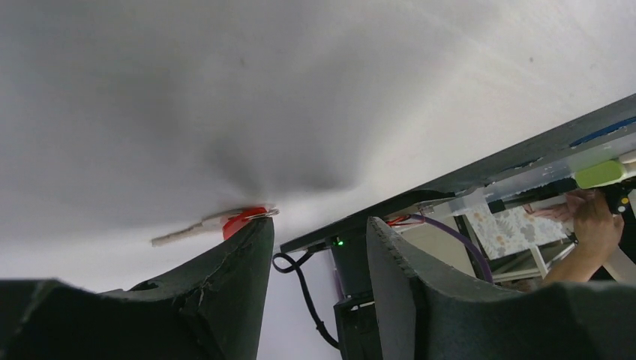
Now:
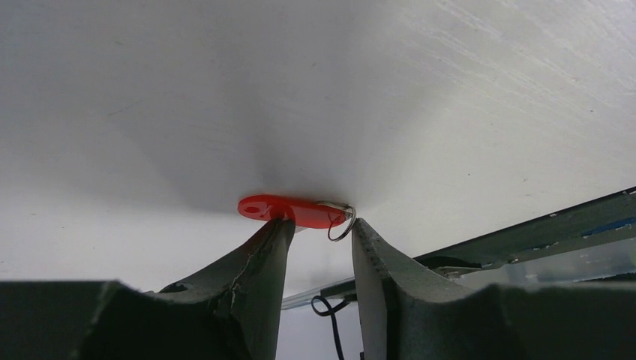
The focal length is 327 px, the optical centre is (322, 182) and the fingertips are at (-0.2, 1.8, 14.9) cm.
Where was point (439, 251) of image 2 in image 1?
[416, 188]
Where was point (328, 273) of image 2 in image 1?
[287, 229]
